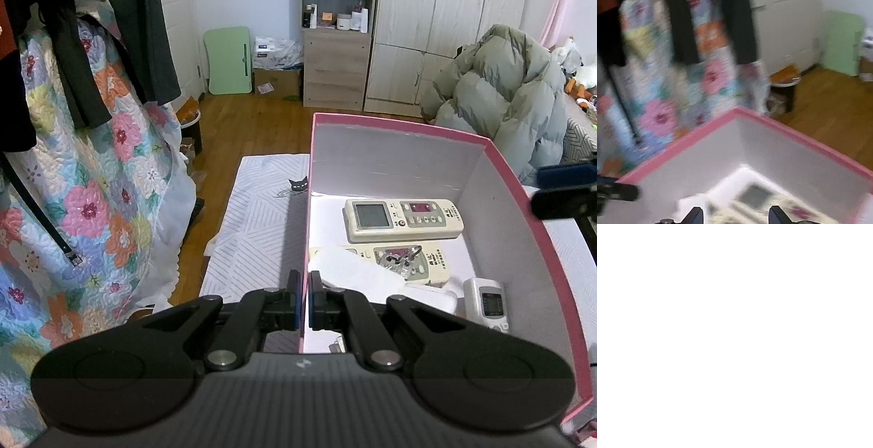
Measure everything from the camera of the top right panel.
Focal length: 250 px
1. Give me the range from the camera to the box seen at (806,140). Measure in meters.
0.27 m
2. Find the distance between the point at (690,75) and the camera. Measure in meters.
1.04 m
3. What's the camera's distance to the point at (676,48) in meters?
0.94 m
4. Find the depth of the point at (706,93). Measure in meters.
1.12 m
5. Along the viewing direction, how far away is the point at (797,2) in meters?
1.91 m
